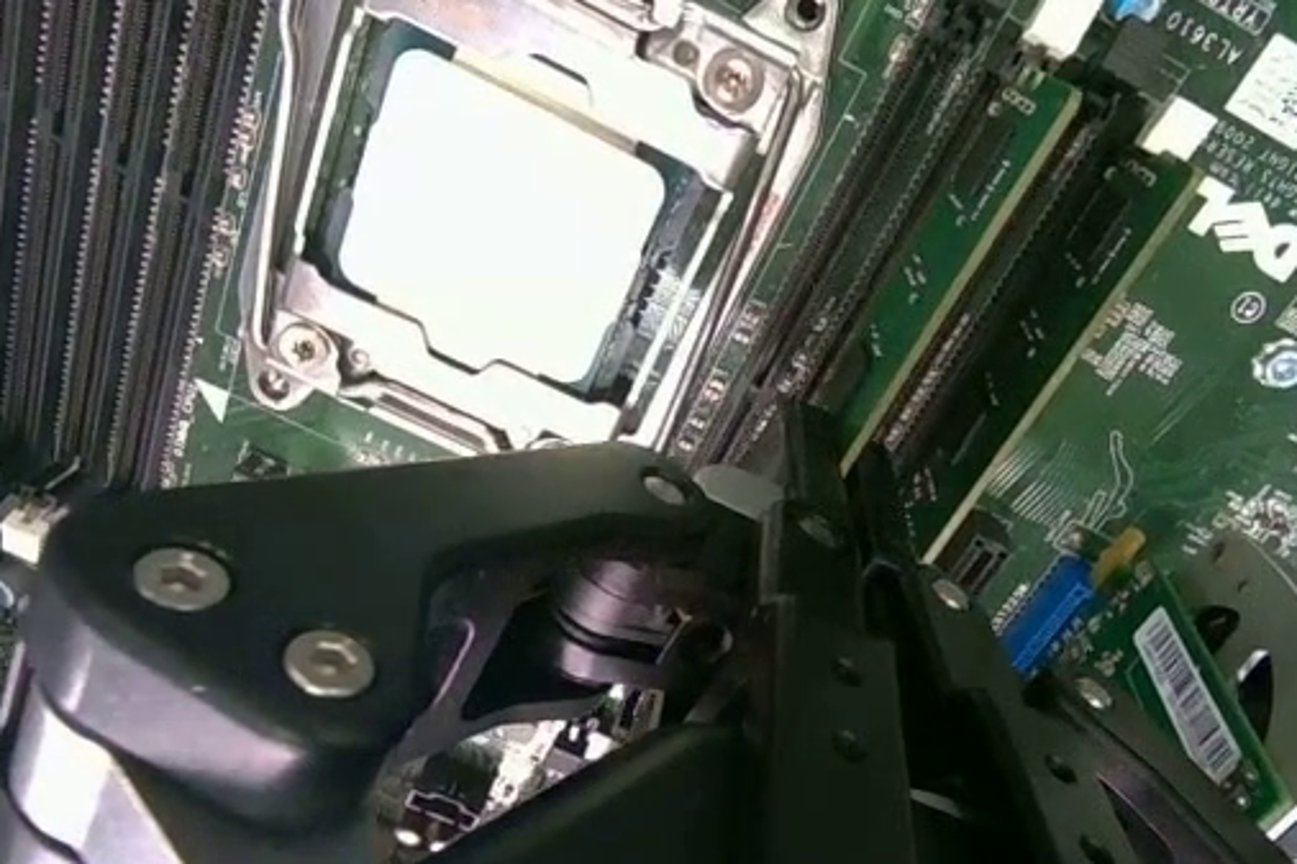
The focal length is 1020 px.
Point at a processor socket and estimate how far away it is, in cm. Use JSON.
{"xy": [544, 157], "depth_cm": 14.9}
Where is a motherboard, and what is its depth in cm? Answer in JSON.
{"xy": [1147, 216], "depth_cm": 12.7}
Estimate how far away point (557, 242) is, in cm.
15.5
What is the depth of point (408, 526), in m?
0.087
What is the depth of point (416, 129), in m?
0.148
